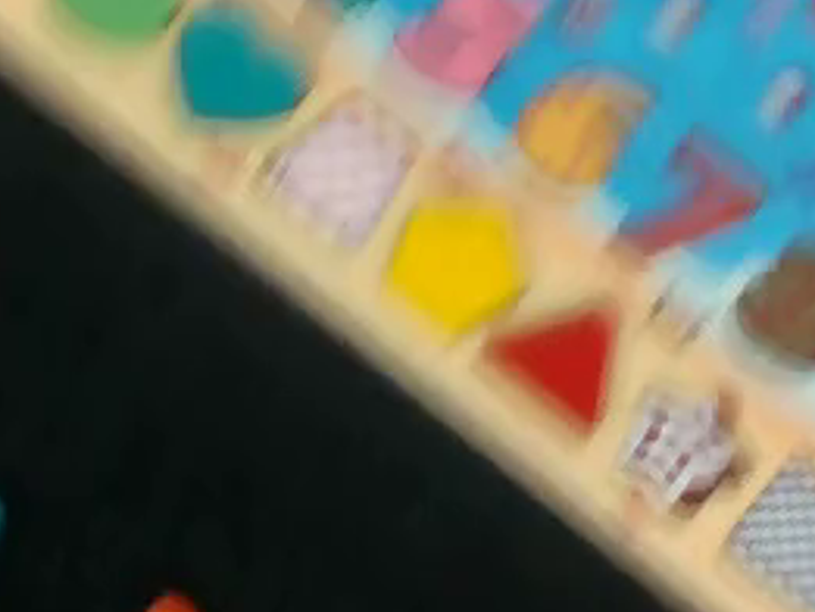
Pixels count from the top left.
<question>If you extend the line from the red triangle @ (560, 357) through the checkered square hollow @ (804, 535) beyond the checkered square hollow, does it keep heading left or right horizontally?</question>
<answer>Right.</answer>
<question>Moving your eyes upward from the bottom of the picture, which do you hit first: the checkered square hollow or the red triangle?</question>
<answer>The checkered square hollow.</answer>
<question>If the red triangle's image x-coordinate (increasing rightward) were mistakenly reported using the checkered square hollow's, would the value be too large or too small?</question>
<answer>Too large.</answer>
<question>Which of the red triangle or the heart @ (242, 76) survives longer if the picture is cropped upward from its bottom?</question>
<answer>The heart.</answer>
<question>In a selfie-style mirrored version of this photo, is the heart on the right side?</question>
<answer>Yes.</answer>
